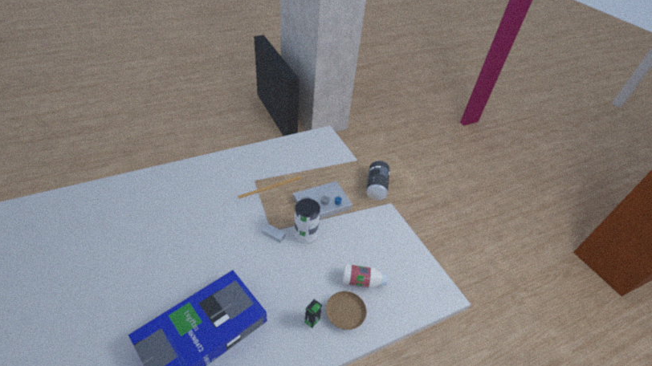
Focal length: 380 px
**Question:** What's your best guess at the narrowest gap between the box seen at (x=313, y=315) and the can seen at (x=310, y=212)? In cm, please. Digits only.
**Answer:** 20.2

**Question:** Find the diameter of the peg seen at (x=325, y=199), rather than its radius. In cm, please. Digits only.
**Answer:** 2.6

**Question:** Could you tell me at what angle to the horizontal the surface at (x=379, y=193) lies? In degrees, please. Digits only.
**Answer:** 90

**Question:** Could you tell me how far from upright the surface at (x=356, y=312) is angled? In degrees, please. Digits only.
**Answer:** 89

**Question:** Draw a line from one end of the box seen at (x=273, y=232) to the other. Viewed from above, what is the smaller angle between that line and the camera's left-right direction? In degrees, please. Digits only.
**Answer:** 29

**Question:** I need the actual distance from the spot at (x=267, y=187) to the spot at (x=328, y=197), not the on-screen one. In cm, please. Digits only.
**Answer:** 20.0

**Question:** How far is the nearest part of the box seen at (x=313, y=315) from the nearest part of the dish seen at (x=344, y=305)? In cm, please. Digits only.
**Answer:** 1.6

